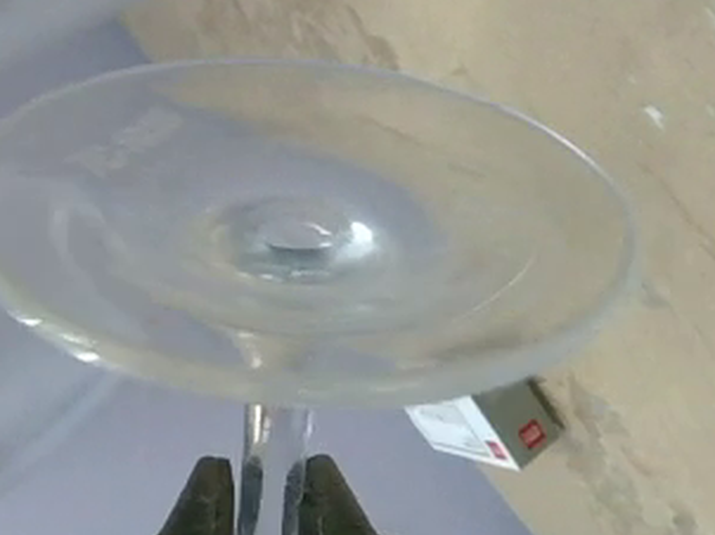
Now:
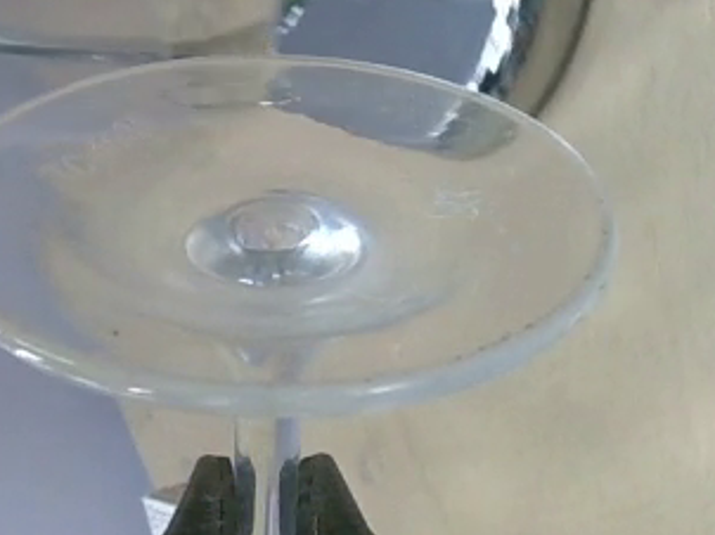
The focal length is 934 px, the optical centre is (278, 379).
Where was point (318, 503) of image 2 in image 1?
on the gripper
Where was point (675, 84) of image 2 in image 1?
out of view
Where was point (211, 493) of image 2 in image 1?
on the gripper
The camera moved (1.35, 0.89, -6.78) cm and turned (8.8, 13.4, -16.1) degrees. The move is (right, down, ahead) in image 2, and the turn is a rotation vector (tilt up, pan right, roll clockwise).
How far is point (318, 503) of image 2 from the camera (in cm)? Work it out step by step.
Same point in image 1: it moves with the camera, so can't triangulate
Depth by eye: about 12.0 cm
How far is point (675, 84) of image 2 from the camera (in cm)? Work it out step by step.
Same point in image 1: out of view, so can't triangulate
Depth by eye: about 23.2 cm
